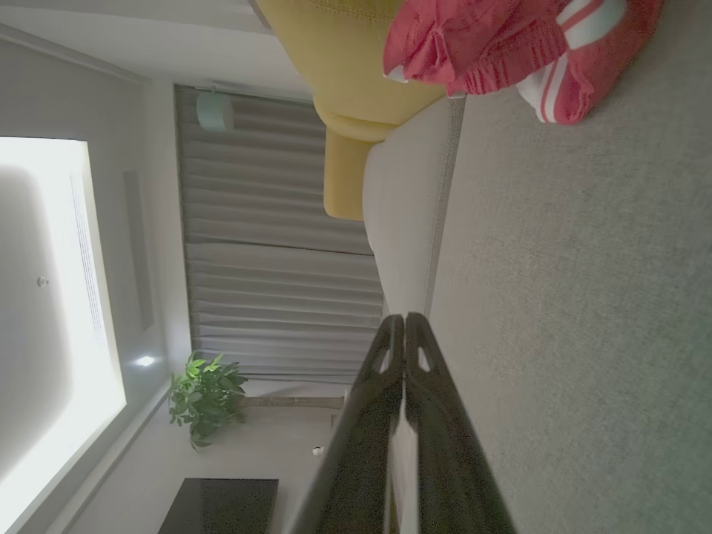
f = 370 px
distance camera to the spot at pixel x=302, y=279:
160.5 inches.
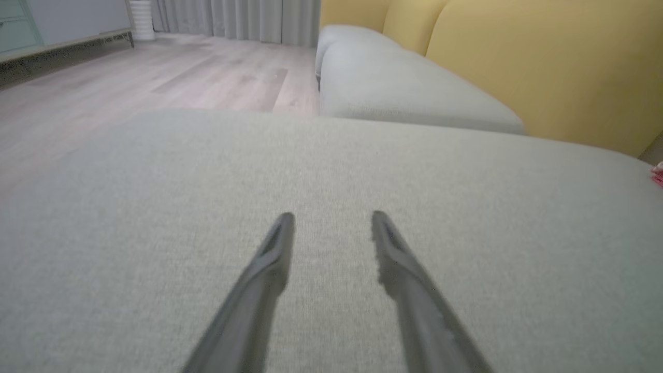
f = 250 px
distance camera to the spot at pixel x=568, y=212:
10.9 inches.
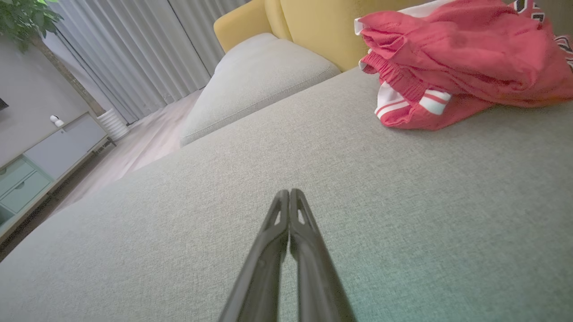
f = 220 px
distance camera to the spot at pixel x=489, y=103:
7.6 inches.
